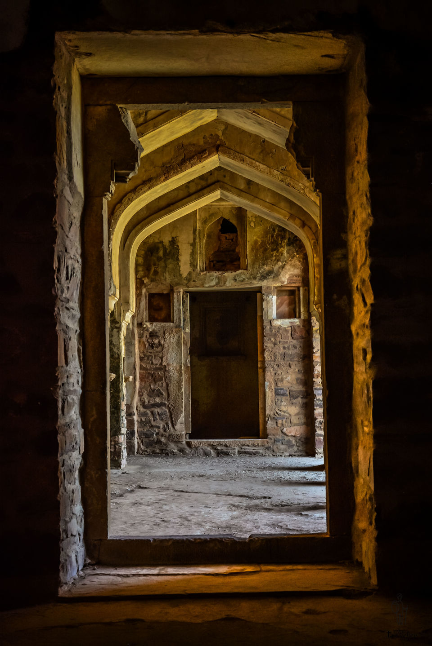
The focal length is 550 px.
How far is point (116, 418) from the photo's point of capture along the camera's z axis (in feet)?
25.2

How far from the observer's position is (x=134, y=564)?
9.86 ft

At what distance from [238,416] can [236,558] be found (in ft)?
27.4

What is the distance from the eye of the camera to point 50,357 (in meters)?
2.64

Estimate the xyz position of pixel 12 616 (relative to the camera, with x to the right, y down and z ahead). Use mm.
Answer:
(-908, 1314, 2457)

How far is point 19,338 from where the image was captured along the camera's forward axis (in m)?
2.63

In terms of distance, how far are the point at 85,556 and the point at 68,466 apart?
582 mm

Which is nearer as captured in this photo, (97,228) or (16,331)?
(16,331)

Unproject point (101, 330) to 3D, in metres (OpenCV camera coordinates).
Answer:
(-0.66, 0.04, 3.13)

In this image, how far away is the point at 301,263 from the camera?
896 centimetres

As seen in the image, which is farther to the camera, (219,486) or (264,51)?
(219,486)

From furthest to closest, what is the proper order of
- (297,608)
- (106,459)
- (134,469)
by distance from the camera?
(134,469) > (106,459) > (297,608)

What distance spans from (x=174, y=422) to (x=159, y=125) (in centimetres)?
480

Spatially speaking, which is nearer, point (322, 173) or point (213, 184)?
point (322, 173)

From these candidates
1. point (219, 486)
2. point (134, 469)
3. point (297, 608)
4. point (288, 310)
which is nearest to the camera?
point (297, 608)

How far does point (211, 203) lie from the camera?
909cm

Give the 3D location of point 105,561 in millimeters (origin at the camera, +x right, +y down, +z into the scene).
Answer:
(-604, 1306, 3008)

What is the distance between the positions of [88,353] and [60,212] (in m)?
0.82

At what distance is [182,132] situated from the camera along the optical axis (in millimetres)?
6566

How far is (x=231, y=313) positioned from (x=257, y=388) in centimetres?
163

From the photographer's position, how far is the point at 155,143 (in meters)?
6.35

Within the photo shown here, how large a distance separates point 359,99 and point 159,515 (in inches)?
140

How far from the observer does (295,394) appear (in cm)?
890
